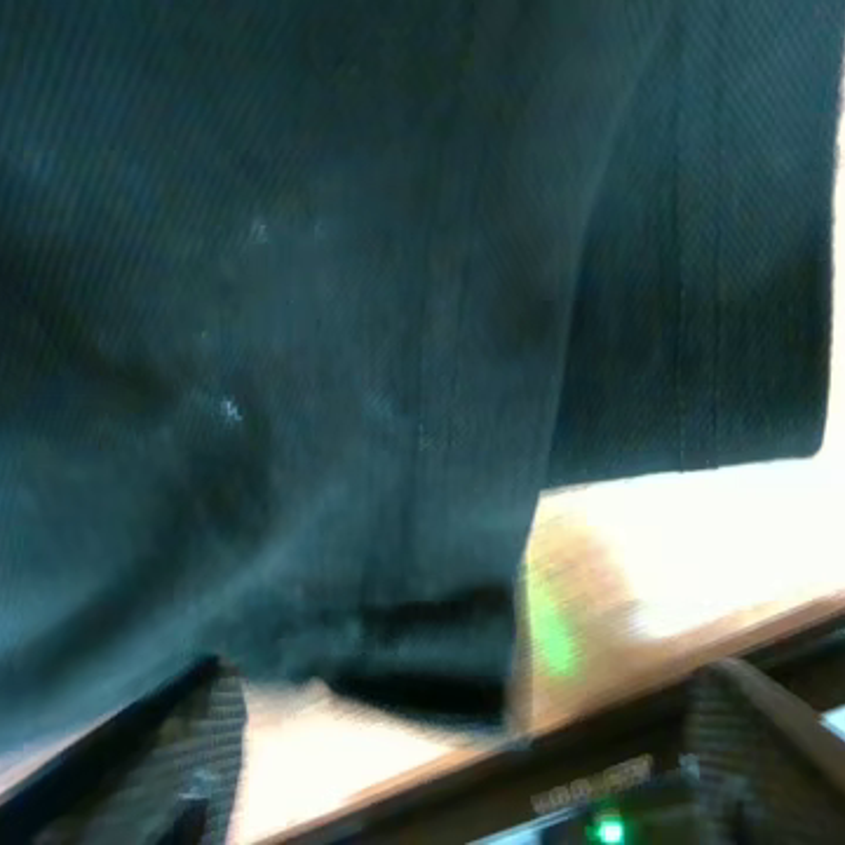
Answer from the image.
[INFO] the dark fabric at <242, 280> offset left or right of the gripper (m; count right as positive): -0.028
[INFO] vertical error from the gripper axis to the dark fabric at <242, 280>, wrist view (m; count down as positive): -0.047
[INFO] remaining stroke from the fingertips to the dark fabric at <242, 280> (m): 0.022
